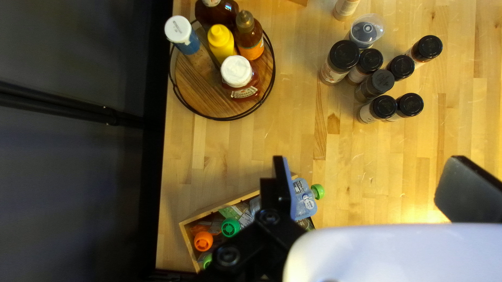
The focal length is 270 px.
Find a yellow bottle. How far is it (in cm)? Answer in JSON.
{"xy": [220, 37], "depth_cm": 48.2}
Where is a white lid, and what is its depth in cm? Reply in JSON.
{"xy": [236, 66], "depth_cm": 47.5}
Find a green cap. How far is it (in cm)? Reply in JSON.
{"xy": [230, 225], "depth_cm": 48.0}
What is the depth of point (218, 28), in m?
0.474
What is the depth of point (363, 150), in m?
0.621
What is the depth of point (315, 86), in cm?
63.4
